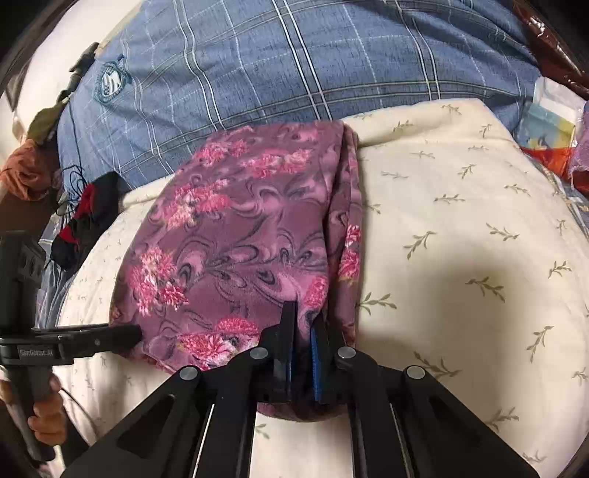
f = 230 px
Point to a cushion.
(460,257)
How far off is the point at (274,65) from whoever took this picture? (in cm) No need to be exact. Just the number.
21
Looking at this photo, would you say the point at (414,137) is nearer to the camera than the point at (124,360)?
No.
